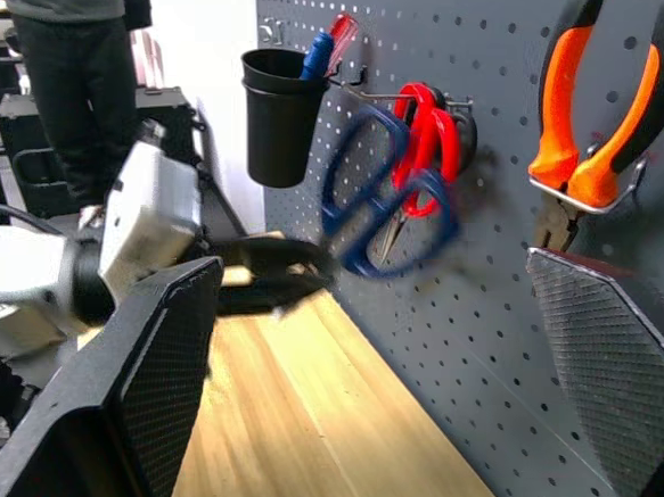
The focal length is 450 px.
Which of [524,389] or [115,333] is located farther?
[524,389]

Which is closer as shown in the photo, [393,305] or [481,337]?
[481,337]

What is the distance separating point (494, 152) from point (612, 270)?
0.763 ft

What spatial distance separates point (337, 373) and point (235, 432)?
11.5cm

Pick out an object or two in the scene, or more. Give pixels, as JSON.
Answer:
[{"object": "person", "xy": [80, 36]}]

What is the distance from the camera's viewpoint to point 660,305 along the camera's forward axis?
7.1 cm

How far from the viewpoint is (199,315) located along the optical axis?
90mm

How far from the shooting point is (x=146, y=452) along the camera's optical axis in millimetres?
66

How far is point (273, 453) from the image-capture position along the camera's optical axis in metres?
0.388

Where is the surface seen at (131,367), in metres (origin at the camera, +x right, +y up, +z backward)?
(-0.029, -0.017, -0.065)

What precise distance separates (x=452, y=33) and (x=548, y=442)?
304 mm

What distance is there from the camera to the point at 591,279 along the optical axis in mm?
81

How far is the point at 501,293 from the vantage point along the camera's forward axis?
0.326 metres

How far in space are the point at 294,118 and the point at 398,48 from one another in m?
0.109

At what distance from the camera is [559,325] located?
0.305 feet

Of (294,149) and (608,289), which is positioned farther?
(294,149)

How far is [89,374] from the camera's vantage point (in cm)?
6.2

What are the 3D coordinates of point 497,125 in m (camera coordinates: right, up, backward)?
(0.107, 0.080, -0.290)
